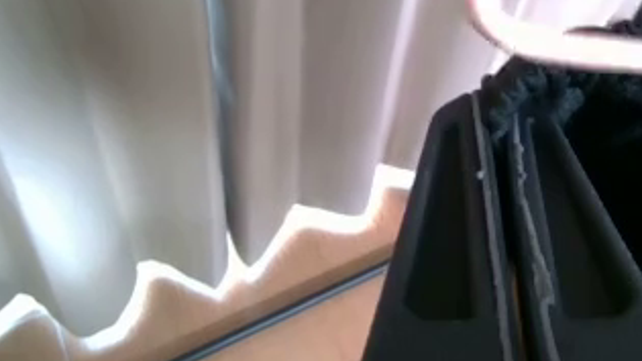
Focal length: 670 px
The depth at the spot at pixel [312, 78] is 0.84 meters.
The distance separating the spot at pixel [394, 62] and the spot at pixel [304, 337] is roughly 0.48 meters.
In this photo, of the spot at pixel [394, 62] and the spot at pixel [304, 337], the more distant one is the spot at pixel [304, 337].
The direct distance between the spot at pixel [349, 66] and the spot at pixel [312, 78] works out to 0.05 meters.
From the lens, the spot at pixel [45, 98] is about 0.68 meters away.
The depth at the spot at pixel [274, 207] is 1.03 meters.
The spot at pixel [113, 274] and the spot at pixel [349, 66] differ in depth, and the closer of them is the spot at pixel [349, 66].
